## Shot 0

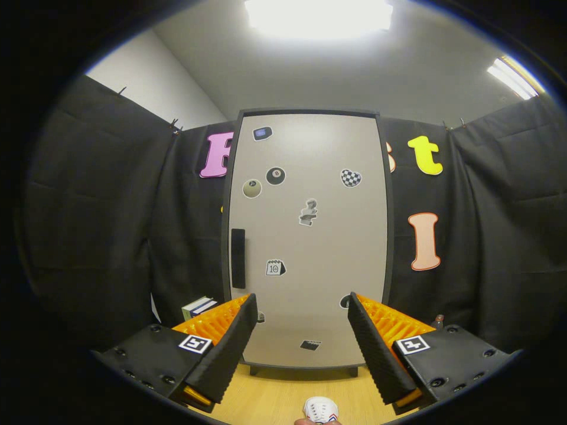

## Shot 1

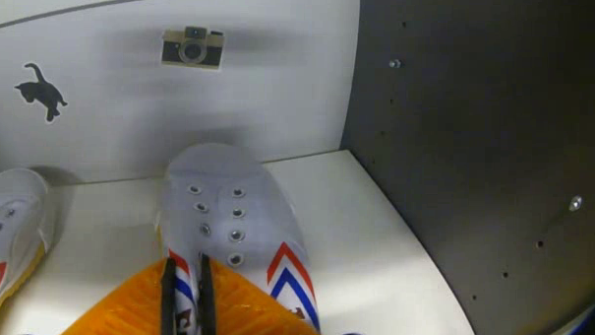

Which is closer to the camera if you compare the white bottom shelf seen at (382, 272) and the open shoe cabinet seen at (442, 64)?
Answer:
The open shoe cabinet.
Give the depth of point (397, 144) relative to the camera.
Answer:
230 mm.
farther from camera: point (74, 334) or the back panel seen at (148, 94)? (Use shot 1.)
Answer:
The back panel seen at (148, 94).
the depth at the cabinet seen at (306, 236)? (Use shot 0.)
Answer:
385 mm.
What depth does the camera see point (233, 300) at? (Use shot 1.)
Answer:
108 mm.
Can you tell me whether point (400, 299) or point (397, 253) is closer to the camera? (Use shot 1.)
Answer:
Point (400, 299).
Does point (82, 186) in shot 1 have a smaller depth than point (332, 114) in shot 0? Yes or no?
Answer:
Yes.
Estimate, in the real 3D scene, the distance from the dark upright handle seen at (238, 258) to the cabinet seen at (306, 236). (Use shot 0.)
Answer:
149 mm.
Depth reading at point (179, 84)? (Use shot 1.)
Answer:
203 mm.
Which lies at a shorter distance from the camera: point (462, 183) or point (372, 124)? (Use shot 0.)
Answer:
Point (372, 124).
